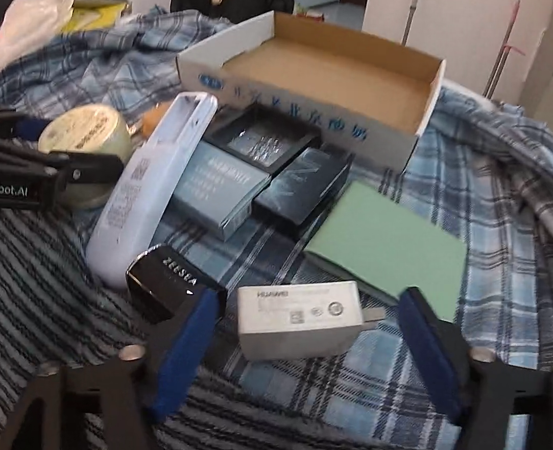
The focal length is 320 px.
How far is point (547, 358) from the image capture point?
12.9cm

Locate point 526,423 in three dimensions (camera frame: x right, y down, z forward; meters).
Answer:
(0.138, 0.118, 0.109)

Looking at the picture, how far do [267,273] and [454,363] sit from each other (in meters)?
0.121

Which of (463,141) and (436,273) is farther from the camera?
(463,141)

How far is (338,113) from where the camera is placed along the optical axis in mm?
225

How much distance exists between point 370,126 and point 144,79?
26.9 cm

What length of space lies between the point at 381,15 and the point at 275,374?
176.2 centimetres

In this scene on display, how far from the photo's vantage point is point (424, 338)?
3.22 inches

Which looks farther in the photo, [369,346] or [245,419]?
[369,346]

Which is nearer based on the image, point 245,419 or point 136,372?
point 136,372

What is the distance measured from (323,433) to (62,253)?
0.166 metres

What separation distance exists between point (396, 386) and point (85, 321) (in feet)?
0.525

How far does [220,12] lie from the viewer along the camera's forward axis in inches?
49.51

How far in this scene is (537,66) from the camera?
2.946 feet

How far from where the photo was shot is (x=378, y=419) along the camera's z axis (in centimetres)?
12.4

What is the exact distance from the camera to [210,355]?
14.4 cm

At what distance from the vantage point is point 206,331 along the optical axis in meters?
0.100

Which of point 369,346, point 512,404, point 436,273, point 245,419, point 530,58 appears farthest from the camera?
point 530,58

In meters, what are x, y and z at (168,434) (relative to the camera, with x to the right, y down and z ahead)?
(-0.045, 0.085, 0.101)

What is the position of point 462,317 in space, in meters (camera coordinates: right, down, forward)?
(0.109, 0.057, 0.157)

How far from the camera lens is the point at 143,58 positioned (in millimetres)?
357

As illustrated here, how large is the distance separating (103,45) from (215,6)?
1.211m

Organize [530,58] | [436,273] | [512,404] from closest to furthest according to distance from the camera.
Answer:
[512,404], [436,273], [530,58]
